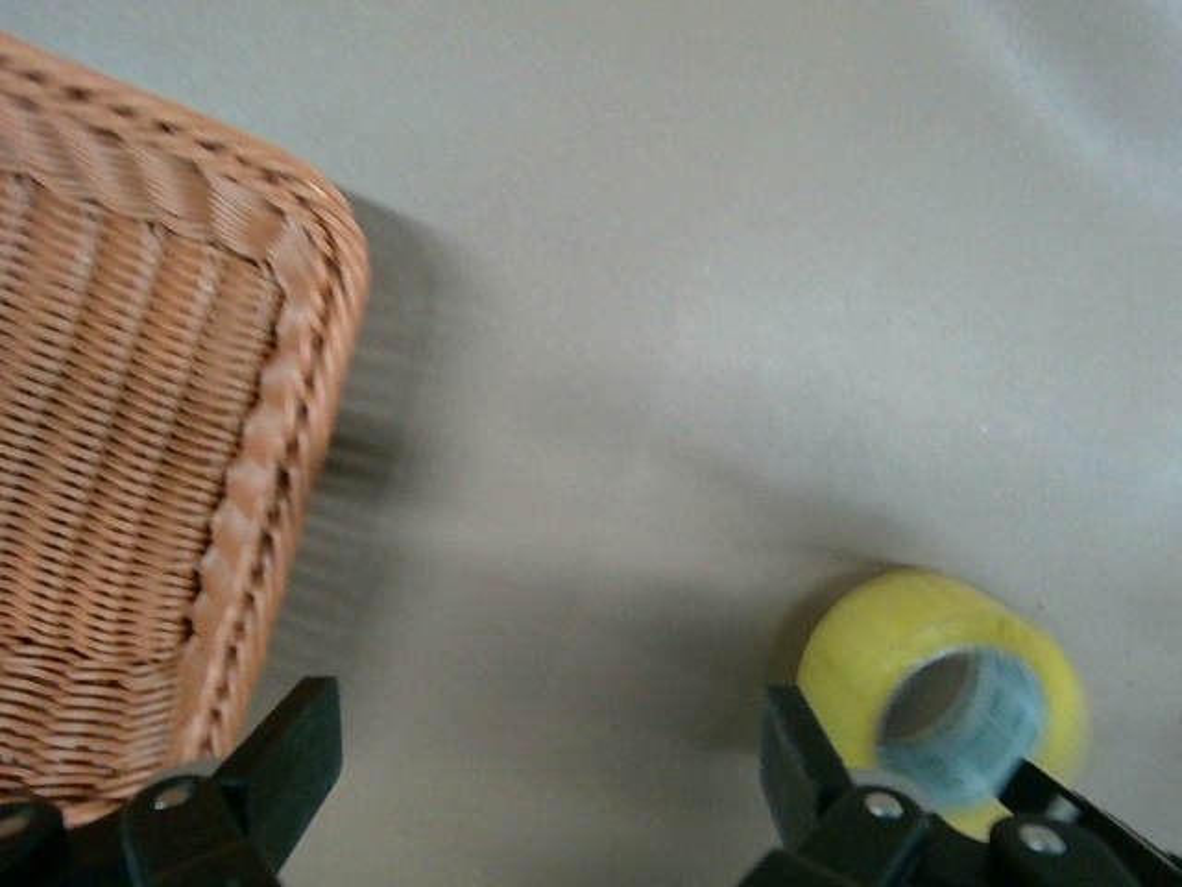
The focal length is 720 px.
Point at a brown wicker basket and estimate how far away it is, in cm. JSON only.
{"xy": [187, 268], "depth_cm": 26.3}
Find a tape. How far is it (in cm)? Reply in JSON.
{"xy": [1016, 706], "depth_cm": 32.8}
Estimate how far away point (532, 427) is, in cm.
30.1
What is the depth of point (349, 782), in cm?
32.2
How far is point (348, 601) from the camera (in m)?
0.303
